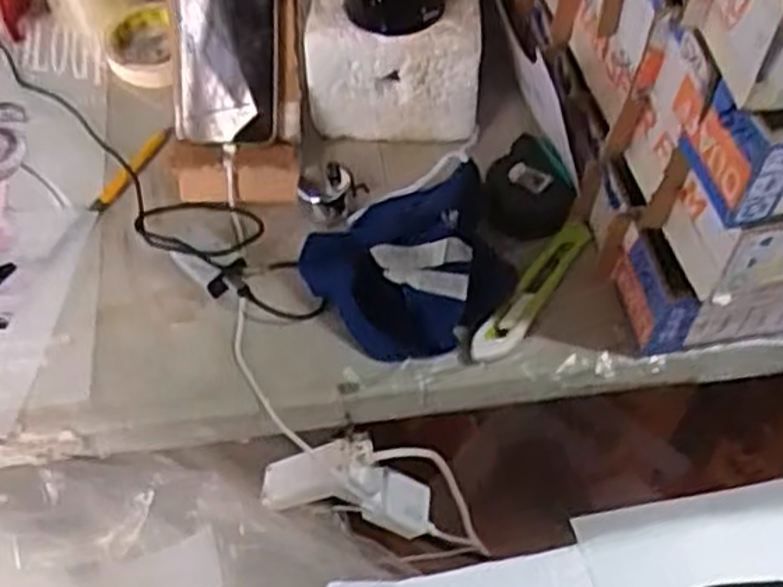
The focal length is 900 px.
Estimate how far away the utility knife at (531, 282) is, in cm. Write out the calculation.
Opposite edges: (588, 226), (478, 361)
Actual size across the line of sight ≈ 13.4 cm
Size in the image = √((588 − 478)² + (361 − 226)²) = 174 px
Depth = focal length × actual size / size in the image = 900 × 13.4 / 174 = 69.3 cm
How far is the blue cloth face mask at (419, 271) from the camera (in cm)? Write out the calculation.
Opposite edges: (298, 273), (480, 173)
Actual size across the line of sight ≈ 15.8 cm
Size in the image = √((480 − 298)² + (273 − 173)²) = 208 px
Depth = focal length × actual size / size in the image = 900 × 15.8 / 208 = 68.4 cm
